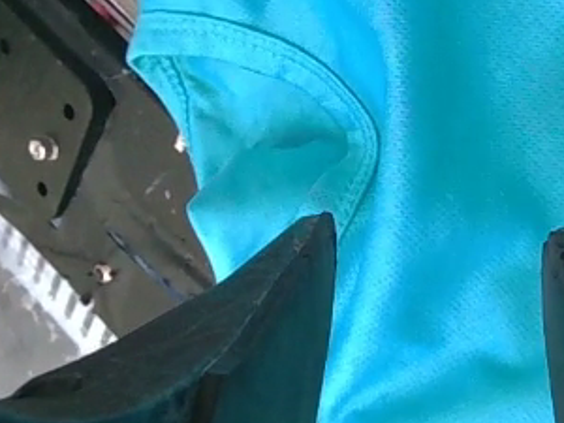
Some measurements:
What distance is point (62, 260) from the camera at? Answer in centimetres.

36.3

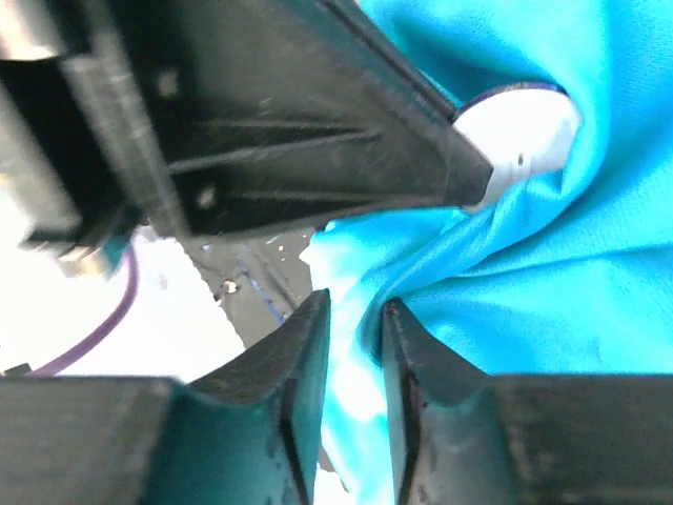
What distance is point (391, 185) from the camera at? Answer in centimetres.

12.1

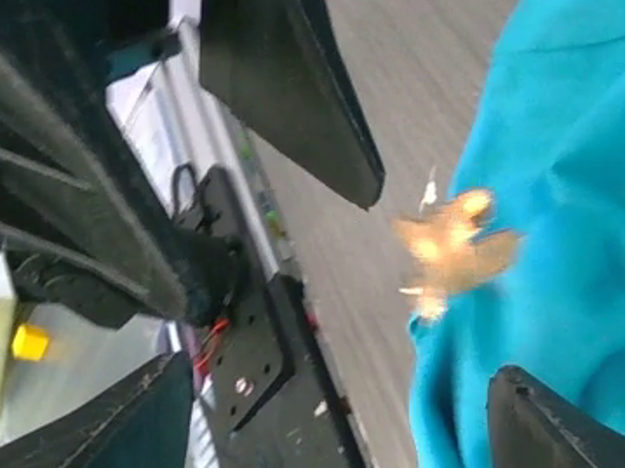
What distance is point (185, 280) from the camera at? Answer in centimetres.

17.1

